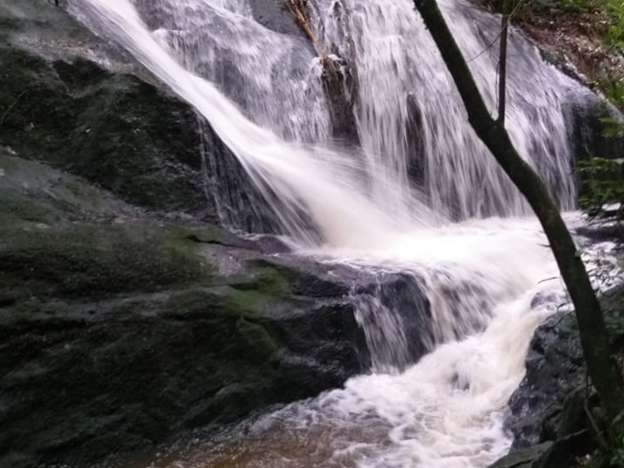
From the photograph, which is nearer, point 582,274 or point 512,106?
point 582,274

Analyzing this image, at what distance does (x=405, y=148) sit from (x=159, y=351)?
17.0 feet

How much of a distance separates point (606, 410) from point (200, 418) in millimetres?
2883

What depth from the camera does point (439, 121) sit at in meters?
9.07

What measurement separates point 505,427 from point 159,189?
3.43m

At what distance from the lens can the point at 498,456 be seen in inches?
162

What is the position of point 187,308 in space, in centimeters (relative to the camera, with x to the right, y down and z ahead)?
(-86, 52, 476)

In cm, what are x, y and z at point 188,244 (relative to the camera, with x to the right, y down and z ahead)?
(-96, 8, 535)

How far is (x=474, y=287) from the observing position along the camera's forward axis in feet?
19.5

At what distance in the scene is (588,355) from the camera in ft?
8.40

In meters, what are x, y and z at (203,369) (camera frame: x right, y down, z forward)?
(-0.75, 0.93, 4.72)

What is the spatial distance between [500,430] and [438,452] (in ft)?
1.54

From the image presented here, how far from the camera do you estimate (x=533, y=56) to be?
10709mm

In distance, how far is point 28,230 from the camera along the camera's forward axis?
4.77 meters

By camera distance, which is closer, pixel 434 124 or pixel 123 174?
pixel 123 174

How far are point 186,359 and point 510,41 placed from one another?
27.1ft

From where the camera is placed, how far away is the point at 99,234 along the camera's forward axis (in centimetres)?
501

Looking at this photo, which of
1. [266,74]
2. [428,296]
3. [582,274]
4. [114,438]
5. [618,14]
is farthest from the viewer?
[618,14]

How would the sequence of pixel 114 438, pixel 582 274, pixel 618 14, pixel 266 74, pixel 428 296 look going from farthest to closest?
1. pixel 618 14
2. pixel 266 74
3. pixel 428 296
4. pixel 114 438
5. pixel 582 274

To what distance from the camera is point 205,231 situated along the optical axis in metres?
5.70

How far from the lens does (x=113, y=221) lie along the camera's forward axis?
17.4ft

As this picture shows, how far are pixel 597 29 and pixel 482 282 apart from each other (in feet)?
26.1

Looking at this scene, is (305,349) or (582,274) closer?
(582,274)
